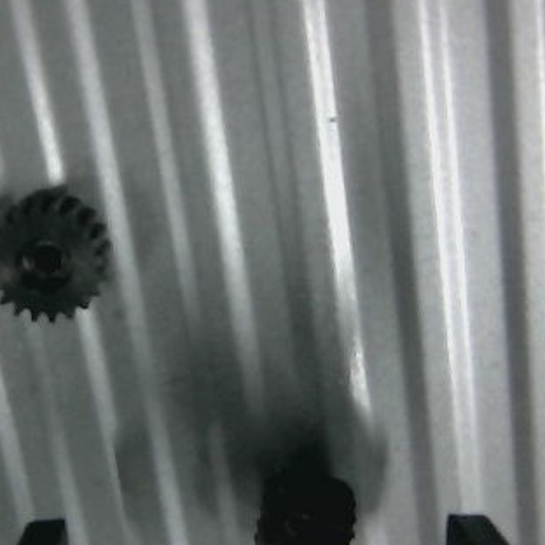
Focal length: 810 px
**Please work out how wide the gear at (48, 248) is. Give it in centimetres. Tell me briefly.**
For the gear at (48, 248), the width is 2 centimetres.

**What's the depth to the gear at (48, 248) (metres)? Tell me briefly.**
The camera sees the gear at (48, 248) at a depth of 0.14 metres.

